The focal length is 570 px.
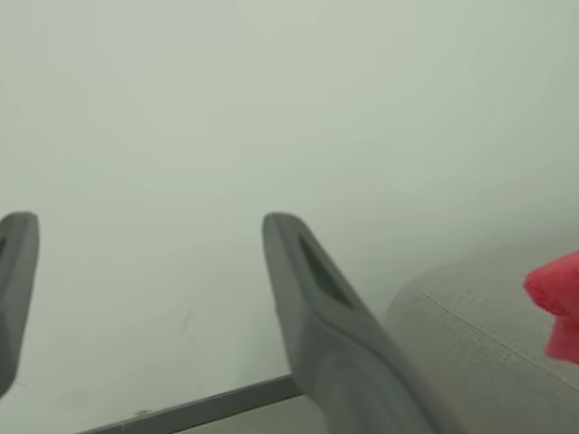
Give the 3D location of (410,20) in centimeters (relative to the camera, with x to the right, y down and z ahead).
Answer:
(17.8, -29.2, 87.7)

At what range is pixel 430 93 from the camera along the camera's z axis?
3.112 ft

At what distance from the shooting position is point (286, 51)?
2.585ft

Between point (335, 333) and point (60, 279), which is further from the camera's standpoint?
point (60, 279)

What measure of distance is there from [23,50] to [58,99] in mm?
72

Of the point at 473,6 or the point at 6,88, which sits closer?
the point at 6,88

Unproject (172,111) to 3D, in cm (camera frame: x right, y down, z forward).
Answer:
(-15.1, -13.7, 73.2)

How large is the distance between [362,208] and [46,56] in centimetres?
55.0

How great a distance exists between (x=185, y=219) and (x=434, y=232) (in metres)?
0.47

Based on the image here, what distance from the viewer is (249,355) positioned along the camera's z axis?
3.146 ft

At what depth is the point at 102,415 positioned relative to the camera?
0.85m

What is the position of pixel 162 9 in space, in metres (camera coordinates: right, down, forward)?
(-0.152, -0.256, 0.676)

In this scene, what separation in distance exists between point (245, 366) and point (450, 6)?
2.119 ft

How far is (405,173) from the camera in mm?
985

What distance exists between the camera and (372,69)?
2.870 ft

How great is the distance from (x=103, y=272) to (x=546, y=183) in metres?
0.84

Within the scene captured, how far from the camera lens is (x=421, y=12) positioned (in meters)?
0.88

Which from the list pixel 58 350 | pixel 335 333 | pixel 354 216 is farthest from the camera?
pixel 354 216

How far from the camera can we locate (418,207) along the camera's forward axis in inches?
40.54

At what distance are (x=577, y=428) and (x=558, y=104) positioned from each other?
0.72 meters

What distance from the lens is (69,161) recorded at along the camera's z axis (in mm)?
684

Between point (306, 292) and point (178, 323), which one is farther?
point (178, 323)

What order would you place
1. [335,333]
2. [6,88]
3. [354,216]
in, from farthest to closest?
1. [354,216]
2. [6,88]
3. [335,333]
